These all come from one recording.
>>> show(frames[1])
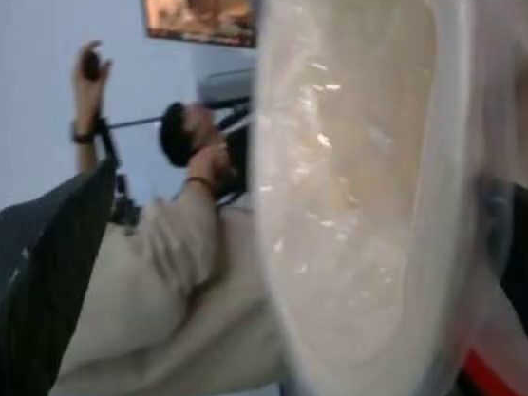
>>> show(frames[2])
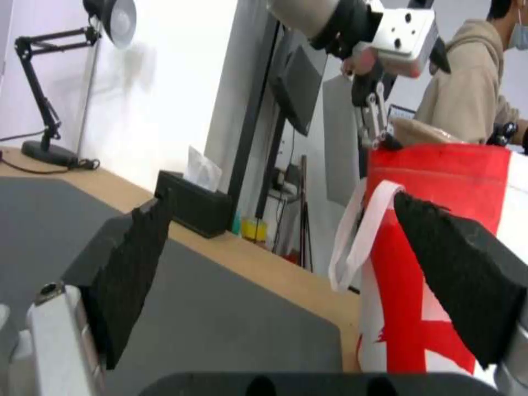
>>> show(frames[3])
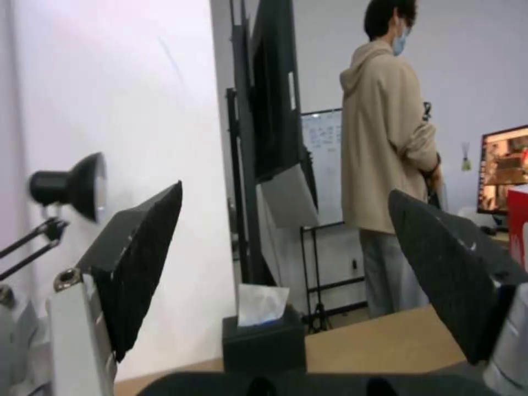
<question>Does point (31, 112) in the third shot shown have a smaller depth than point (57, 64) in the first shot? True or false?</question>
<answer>True.</answer>
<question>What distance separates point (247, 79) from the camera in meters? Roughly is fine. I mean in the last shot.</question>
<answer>Approximately 0.9 metres.</answer>
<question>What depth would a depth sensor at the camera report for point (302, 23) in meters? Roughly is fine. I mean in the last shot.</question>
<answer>Approximately 3.2 metres.</answer>
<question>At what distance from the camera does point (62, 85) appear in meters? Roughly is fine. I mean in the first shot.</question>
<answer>Approximately 3.3 metres.</answer>
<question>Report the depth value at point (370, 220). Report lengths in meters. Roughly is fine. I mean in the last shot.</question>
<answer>Approximately 1.3 metres.</answer>
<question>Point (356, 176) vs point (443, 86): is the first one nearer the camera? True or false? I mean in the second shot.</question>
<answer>False.</answer>
